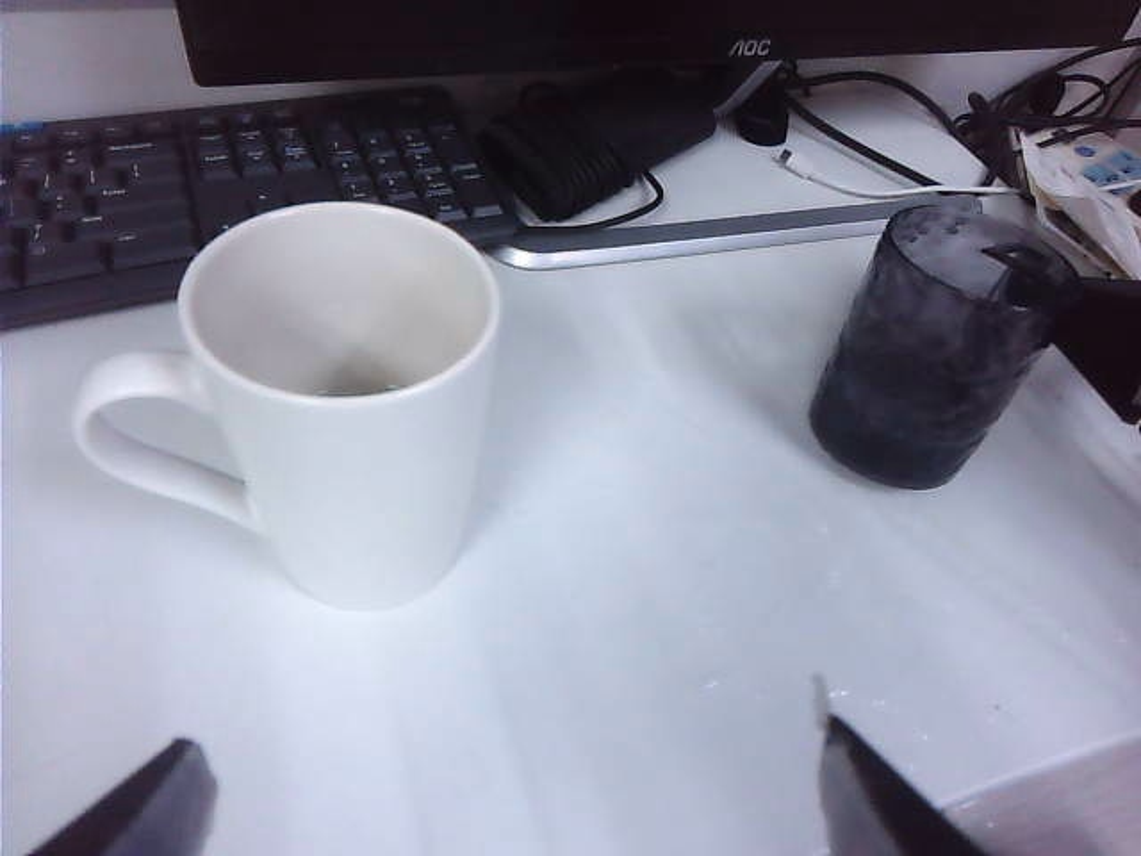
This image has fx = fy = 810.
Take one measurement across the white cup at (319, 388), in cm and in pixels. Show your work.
Real size ≈ 12.4 cm
Opposite edges: (238, 525), (423, 216)
Size in the image = √((423 − 238)² + (525 − 216)²) = 360 px
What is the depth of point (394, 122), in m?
0.436
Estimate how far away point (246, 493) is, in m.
0.279
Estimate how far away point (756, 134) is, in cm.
52.7
